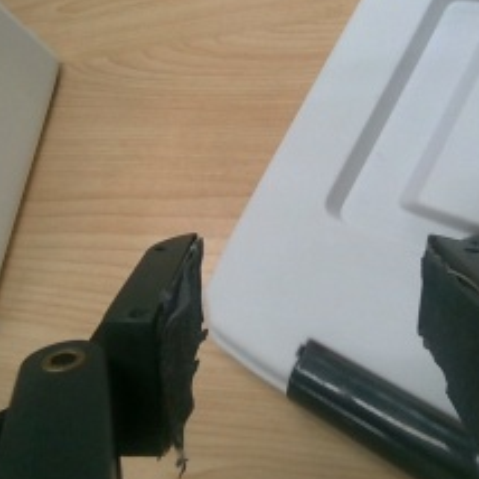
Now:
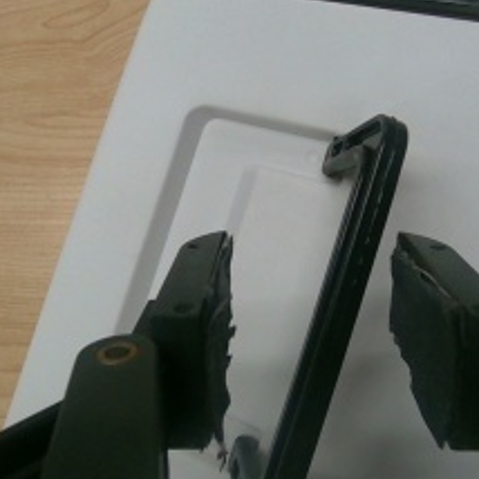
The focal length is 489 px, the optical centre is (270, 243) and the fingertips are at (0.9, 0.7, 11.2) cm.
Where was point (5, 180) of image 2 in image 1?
[241, 72]
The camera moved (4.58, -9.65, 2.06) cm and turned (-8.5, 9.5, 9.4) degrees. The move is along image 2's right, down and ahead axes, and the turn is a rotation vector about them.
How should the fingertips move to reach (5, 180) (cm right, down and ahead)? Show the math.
Match in image 1: (241, 72)
Lens distortion: small
Corrected for the turn = (241, 72) rotated by (8.5, -9.5, -9.4) degrees = (116, -6)
Parallax in y = -6 - 180 = -186 px
Pixels from centre = -6 - 243 = -249 px
Depth = (focal length * move down - pixels from centre * move ahead) / parallax = (489 * (-9.65) - (-249) * 2.06) / (-186) = (-4718.85 - (-512.94)) / (-186) = -4205.91 / (-186) = 22.6 cm
Right of the camera = (x - centre x) * depth / focal length = (5 - 270) * 22.6 / 489 = -12.2 cm
Down from the camera = (y - centre y) * depth / focal length = (180 - 243) * 22.6 / 489 = -2.9 cm
Offset = (right, down, depth) - fingertips = (-12.2, -2.9, 22.6) - (0.9, 0.7, 11.2) = (-13.1, -3.6, 11.4) cm
Between the fingers? no
